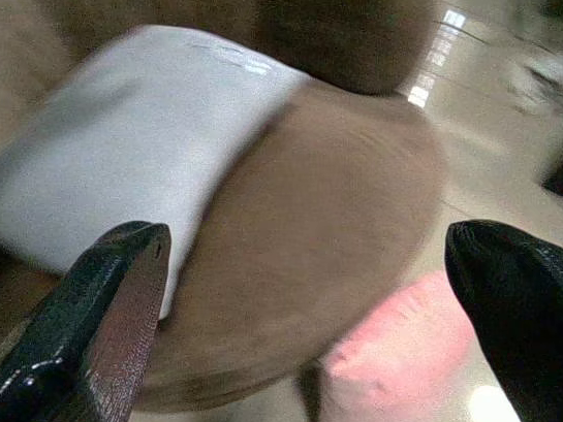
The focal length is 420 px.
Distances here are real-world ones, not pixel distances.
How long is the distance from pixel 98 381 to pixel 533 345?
74mm

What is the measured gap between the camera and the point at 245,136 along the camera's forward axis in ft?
1.698

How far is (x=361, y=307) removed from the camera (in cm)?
51.8

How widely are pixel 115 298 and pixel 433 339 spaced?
0.509 metres

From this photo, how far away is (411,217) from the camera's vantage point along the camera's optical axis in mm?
585

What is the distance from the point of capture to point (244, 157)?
574 millimetres

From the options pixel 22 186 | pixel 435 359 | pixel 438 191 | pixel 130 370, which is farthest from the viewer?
pixel 438 191

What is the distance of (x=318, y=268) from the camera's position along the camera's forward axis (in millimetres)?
505

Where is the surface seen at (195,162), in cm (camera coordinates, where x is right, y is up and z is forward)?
(-9.6, 5.4, 46.2)

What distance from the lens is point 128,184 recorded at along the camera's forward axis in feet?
1.394

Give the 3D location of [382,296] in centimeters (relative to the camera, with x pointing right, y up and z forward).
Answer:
(12.8, -10.9, 53.7)

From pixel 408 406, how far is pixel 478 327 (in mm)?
456

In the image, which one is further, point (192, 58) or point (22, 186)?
point (192, 58)

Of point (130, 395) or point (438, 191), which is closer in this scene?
point (130, 395)

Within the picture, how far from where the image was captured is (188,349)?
440 millimetres

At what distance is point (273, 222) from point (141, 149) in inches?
6.94

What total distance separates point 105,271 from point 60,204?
0.388 meters

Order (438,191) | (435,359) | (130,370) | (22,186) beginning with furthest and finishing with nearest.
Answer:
(438,191) > (435,359) > (22,186) > (130,370)

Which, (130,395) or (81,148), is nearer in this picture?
(130,395)

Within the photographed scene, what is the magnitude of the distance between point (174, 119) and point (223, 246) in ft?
0.512

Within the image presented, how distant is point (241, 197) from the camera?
0.528 meters

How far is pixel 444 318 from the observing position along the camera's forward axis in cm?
52.8

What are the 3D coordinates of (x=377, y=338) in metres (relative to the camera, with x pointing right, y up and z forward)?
(0.113, -0.152, 0.501)
